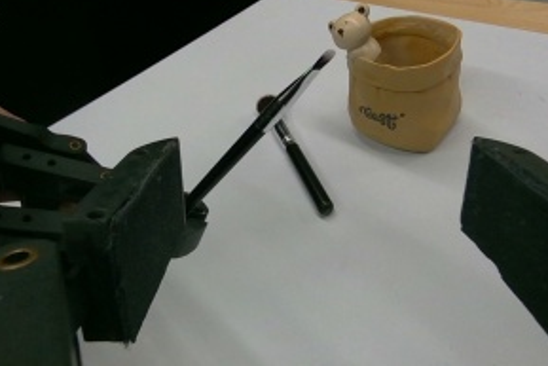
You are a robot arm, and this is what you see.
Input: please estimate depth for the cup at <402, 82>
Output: Around 26.7 centimetres.
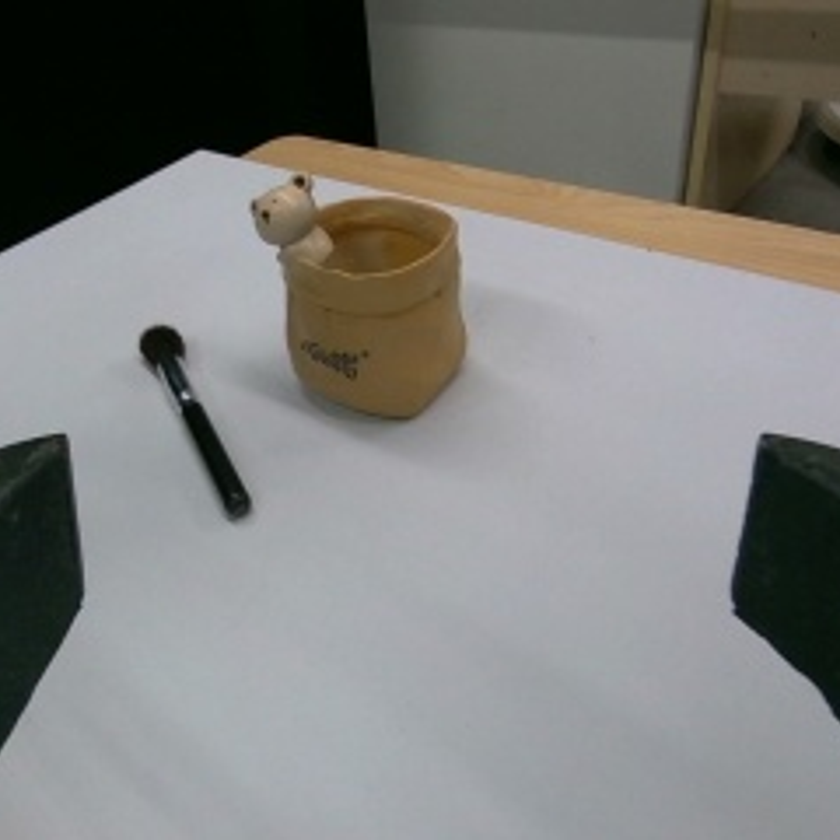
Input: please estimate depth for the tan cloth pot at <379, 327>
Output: Around 31.5 centimetres.
